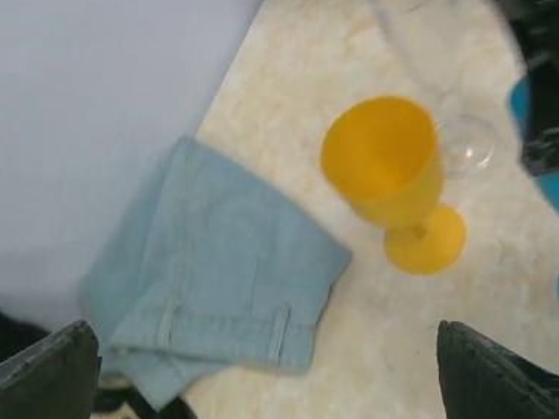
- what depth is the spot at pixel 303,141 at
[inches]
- 25.9 in
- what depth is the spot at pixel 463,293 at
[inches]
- 19.9 in
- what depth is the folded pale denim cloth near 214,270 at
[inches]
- 23.5 in
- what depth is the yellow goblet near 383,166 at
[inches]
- 19.0 in
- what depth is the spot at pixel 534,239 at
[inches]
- 19.7 in
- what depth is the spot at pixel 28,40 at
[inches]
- 21.7 in
